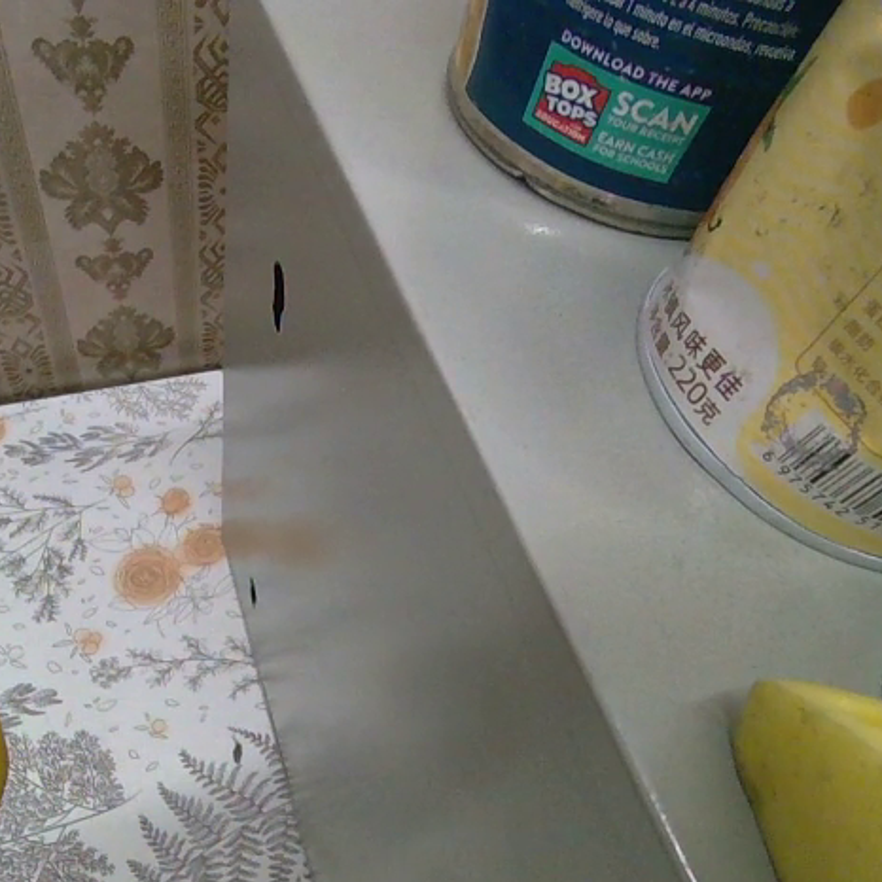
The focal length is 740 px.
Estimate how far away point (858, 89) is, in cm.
8.6
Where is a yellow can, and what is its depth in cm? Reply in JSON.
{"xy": [824, 322], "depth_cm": 9.9}
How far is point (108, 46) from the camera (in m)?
0.368
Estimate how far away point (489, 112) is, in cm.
15.2
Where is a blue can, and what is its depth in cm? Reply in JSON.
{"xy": [635, 93], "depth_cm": 13.0}
